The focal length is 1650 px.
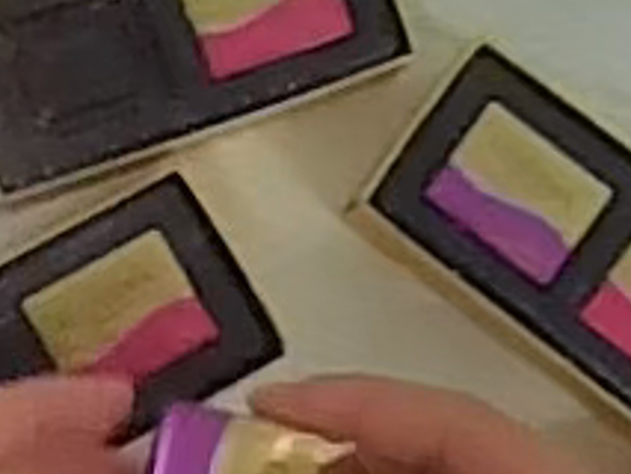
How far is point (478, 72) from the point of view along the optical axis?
426 millimetres

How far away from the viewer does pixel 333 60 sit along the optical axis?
1.390 ft

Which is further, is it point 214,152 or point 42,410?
point 214,152

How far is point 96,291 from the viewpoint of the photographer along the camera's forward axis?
1.328ft

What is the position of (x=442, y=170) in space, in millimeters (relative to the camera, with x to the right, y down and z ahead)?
(32, -17, 422)

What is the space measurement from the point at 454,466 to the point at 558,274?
0.130 meters

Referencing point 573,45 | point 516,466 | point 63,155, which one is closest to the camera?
point 516,466

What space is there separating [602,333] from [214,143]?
11.1 cm

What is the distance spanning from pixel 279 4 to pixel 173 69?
1.24 inches

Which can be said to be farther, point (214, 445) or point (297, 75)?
point (297, 75)

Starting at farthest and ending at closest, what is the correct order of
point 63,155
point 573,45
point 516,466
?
point 573,45 > point 63,155 > point 516,466

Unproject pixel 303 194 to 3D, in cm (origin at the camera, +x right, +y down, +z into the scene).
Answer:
(-0.3, -1.2, 44.7)

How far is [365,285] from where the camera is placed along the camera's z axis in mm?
452

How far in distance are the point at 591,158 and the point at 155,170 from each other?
0.111 m

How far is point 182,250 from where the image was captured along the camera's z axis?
1.355 ft

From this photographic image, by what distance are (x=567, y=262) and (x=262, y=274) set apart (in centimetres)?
8.0

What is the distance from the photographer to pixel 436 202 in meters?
0.421

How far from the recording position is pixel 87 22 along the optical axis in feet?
1.358

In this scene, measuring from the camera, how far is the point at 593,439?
17.58 inches

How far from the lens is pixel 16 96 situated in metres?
0.407

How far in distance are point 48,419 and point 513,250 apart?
155 mm

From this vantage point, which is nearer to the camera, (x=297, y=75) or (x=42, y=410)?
(x=42, y=410)

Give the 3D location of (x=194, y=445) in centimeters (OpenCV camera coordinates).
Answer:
(-2.3, 3.9, 30.7)
